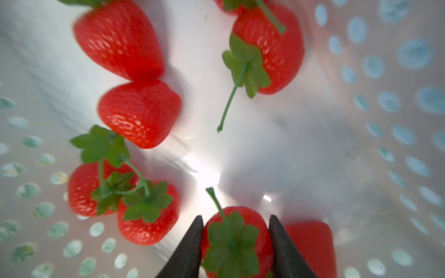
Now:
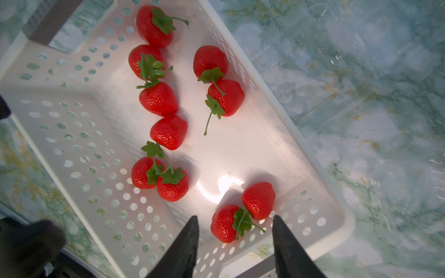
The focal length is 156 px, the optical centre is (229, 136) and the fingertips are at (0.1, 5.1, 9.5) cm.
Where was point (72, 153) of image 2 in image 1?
out of view
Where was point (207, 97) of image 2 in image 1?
[231, 44]
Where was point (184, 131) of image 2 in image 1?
[173, 114]
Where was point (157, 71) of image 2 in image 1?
out of view
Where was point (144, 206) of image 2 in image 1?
[100, 240]
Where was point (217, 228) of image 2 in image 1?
out of view
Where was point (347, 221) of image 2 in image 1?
out of view
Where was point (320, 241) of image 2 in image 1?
out of view
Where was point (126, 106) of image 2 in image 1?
[66, 55]
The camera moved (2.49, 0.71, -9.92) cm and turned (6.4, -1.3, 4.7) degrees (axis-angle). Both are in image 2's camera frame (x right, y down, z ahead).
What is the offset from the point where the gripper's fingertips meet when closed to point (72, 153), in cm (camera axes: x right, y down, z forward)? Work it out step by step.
Match in image 1: out of view, so can't triangulate
Depth by eye ~ 18.4 cm
Right of the camera ~ -18.7 cm
Down from the camera ~ 1.9 cm
Offset = (right, down, depth) - fingertips = (-18.7, 1.9, 18.4) - (0.1, 5.1, 9.5) = (-18.8, -3.2, 8.9) cm
If I closed now, would that point be between the fingertips? no
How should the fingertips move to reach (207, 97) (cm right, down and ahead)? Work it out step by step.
Match in image 1: (231, 44)
Lens distortion: small
Corrected for the turn = (231, 44) rotated by (-6.4, 1.3, -4.7) degrees = (228, 66)
Disparity in y = 66 - 97 = -31 px
Pixels from centre = 66 - 136 = -70 px
Depth = (focal length * move down - pixels from centre * move ahead) / disparity = (156 * 0.71 - (-70) * (-9.92)) / (-31) = (110.76 - 694.4) / (-31) = -583.64 / (-31) = 18.8 cm
Right of the camera ~ -2.6 cm
Down from the camera ~ -4.4 cm
Offset = (right, down, depth) - fingertips = (-2.6, -4.4, 18.8) - (0.1, 5.1, 9.5) = (-2.7, -9.5, 9.3) cm
If I closed now, would that point be between the fingertips? no
